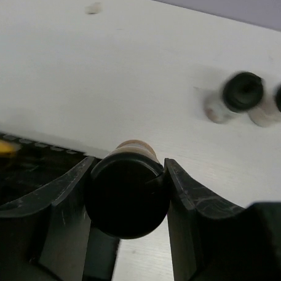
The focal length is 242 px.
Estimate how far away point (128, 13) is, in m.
0.50
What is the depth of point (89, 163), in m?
0.13
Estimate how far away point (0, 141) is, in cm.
30.1
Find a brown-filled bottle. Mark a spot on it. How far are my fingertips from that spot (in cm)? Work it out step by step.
Where the fingertips would meet: pixel (130, 163), depth ≈ 14.9 cm
Brown-filled bottle: pixel (125, 200), depth ≈ 11.2 cm
Forward = object depth − fingertip depth = 11.2 − 14.9 = -3.7 cm
Right of the fingertips ≈ -0.1 cm
Down from the fingertips ≈ 1.3 cm
Distance = √(forward² + right² + down²) = √((-3.7)² + (-0.1)² + 1.3²) = 3.9 cm
